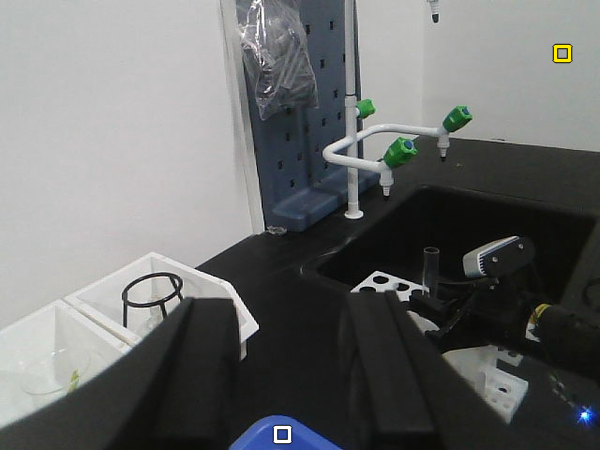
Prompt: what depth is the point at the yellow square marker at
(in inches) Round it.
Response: 51 inches

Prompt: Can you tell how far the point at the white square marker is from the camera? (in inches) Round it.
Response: 21 inches

